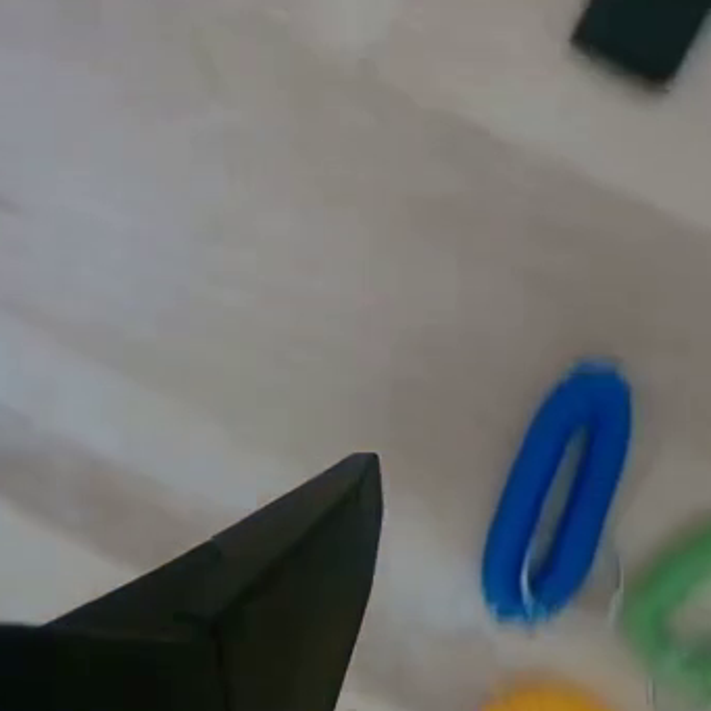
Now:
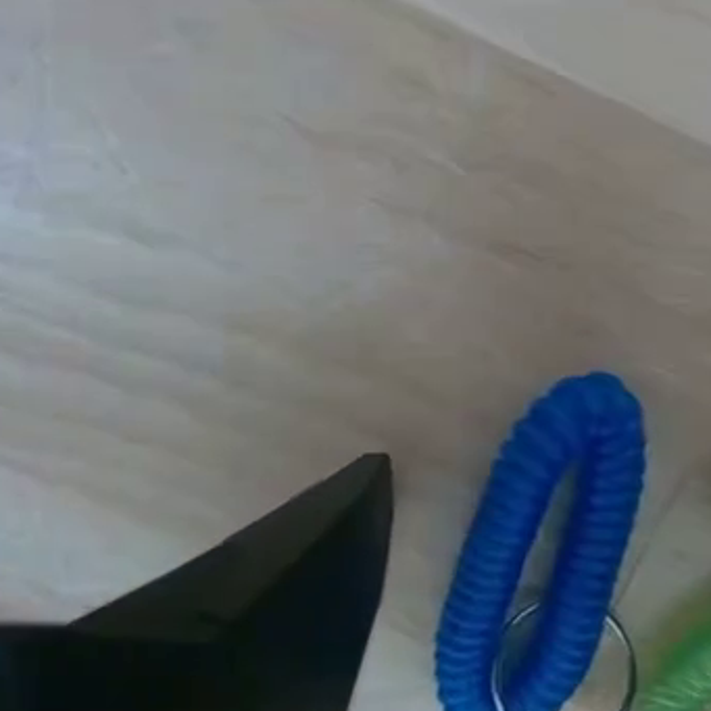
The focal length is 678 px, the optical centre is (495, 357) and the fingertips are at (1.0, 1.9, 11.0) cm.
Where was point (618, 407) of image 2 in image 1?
[614, 391]
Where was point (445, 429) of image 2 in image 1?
[486, 398]
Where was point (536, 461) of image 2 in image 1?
[555, 428]
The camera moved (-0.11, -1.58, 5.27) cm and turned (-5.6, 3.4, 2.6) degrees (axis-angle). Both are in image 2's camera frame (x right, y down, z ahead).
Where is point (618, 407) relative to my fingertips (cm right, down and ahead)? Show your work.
Same point in image 1: (614, 391)
Lens distortion: small
Corrected for the turn = (614, 391) rotated by (5.6, -3.4, -2.6) degrees = (573, 320)
Parallax in y = 320 − 407 = -87 px
Pixels from centre = 320 − 357 = -37 px
Depth = (focal length × move down − pixels from centre × move ahead) ÷ parallax = (678 × (-1.58) − (-37) × 5.27) ÷ (-87) = (-1071.24 − (-194.99)) ÷ (-87) = -876.25 ÷ (-87) = 10.1 cm
Right of the camera = (x − centre x) × depth ÷ focal length = (618 − 495) × 10.1 ÷ 678 = 1.8 cm
Down from the camera = (y − centre y) × depth ÷ focal length = (407 − 357) × 10.1 ÷ 678 = 0.7 cm
From the fingertips = (right, down, depth) − fingertips = (1.8, 0.7, 10.1) − (1.0, 1.9, 11.0) = (0.8, -1.2, -0.9) cm
Between the fingers? maybe
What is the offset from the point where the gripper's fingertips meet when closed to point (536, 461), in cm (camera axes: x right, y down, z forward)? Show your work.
Same point in image 1: (555, 428)
Lens distortion: small
Corrected for the turn = (555, 428) rotated by (5.6, -3.4, -2.6) degrees = (516, 359)
Parallax in y = 359 − 461 = -102 px
Pixels from centre = 359 − 357 = 2 px
Depth = (focal length × move down − pixels from centre × move ahead) ÷ parallax = (678 × (-1.58) − 2 × 5.27) ÷ (-102) = (-1071.24 − 10.54) ÷ (-102) = -1081.78 ÷ (-102) = 10.6 cm
Right of the camera = (x − centre x) × depth ÷ focal length = (536 − 495) × 10.6 ÷ 678 = 0.6 cm
Down from the camera = (y − centre y) × depth ÷ focal length = (461 − 357) × 10.6 ÷ 678 = 1.6 cm
From the fingertips = (right, down, depth) − fingertips = (0.6, 1.6, 10.6) − (1.0, 1.9, 11.0) = (-0.4, -0.3, -0.4) cm
Between the fingers? yes
